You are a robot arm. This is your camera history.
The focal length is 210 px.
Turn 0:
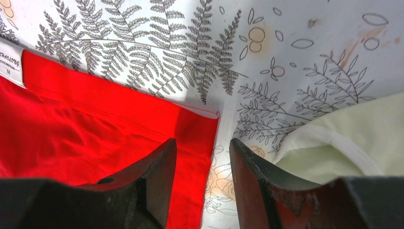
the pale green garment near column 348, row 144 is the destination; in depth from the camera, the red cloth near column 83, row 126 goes closer
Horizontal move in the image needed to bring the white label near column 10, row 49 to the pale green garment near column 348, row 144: right.
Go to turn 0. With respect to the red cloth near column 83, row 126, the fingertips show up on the right side of the frame.
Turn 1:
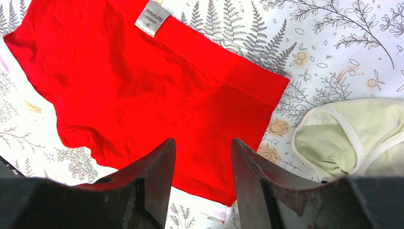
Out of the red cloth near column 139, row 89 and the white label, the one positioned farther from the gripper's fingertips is the white label.
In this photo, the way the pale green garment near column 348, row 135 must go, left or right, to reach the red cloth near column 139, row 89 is left.
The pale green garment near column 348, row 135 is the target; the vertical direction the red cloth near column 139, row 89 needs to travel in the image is down.
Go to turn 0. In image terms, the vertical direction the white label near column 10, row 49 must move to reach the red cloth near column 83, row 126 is down.
